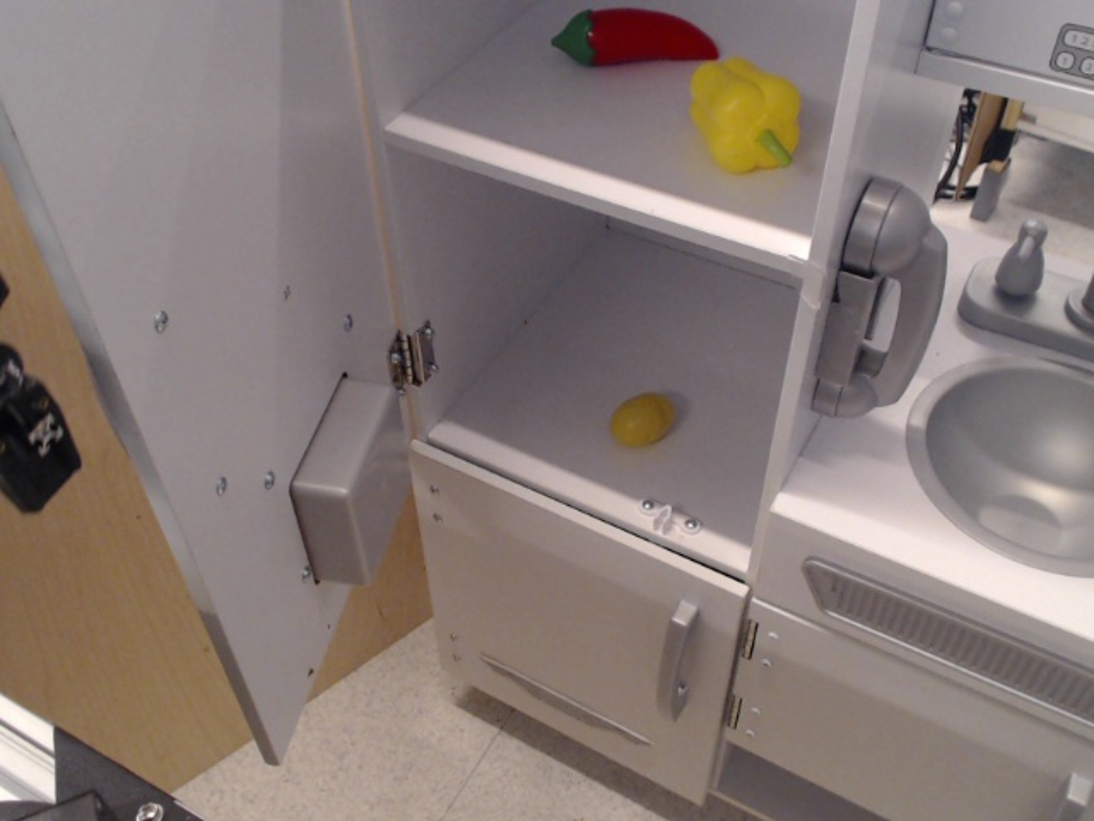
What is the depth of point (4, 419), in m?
0.34
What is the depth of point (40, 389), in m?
0.34
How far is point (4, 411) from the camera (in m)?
0.33
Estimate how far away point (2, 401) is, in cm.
32.1
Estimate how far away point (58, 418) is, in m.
0.36
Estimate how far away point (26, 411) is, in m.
0.34
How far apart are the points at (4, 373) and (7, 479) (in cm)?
4.1
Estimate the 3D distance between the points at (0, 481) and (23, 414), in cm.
3.0
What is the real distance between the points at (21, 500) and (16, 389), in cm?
5.3
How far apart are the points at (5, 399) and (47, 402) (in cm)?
2.7
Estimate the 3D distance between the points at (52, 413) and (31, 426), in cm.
1.7
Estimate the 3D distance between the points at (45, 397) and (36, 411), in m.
0.005
